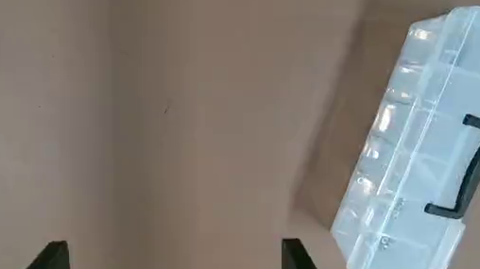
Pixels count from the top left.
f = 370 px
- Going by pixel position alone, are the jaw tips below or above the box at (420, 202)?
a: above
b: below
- b: below
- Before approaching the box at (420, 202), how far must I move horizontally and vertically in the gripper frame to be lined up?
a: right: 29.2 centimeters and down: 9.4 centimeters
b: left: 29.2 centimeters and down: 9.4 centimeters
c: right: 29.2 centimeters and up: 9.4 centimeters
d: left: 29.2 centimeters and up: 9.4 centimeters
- a: right: 29.2 centimeters and down: 9.4 centimeters
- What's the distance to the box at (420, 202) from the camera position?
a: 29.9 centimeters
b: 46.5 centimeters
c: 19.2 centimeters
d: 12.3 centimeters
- b: 46.5 centimeters
